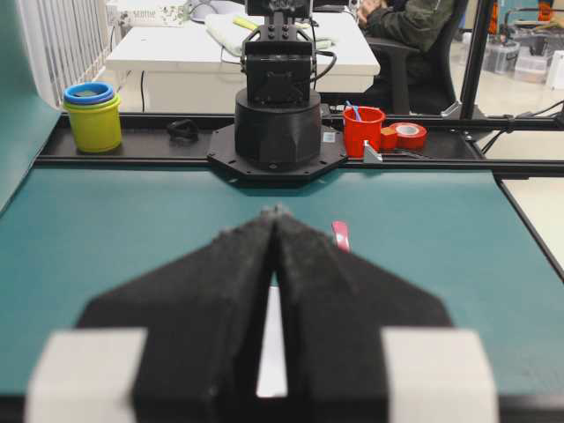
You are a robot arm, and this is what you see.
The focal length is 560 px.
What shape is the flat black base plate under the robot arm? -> It is a flat polygon with angled corners, roughly octagonal.
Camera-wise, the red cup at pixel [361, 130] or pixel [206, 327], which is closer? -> pixel [206, 327]
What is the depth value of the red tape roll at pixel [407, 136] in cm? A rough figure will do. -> 82 centimetres
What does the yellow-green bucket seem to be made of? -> Plastic
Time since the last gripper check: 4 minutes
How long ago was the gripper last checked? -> 4 minutes ago
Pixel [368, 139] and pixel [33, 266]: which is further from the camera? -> pixel [368, 139]
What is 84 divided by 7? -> 84 divided by 7 is 12.
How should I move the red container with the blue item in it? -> Keep it upright and lift it gently by its sides so its contents don't fall out.
